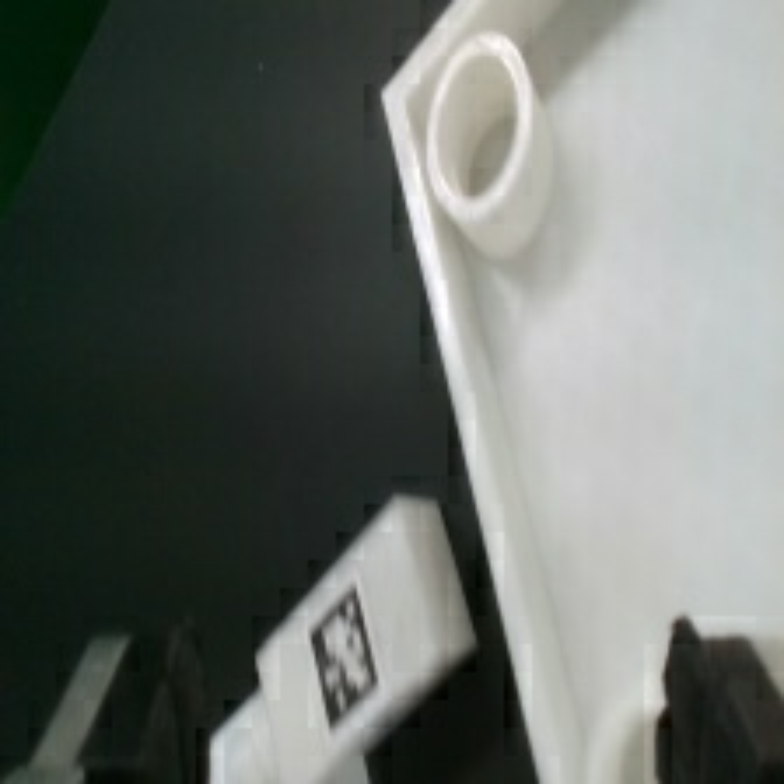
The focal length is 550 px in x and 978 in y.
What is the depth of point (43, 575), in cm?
31.4
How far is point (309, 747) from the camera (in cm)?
17.7
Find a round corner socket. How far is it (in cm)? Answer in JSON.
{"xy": [488, 134], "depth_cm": 18.9}
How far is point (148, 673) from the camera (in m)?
0.075
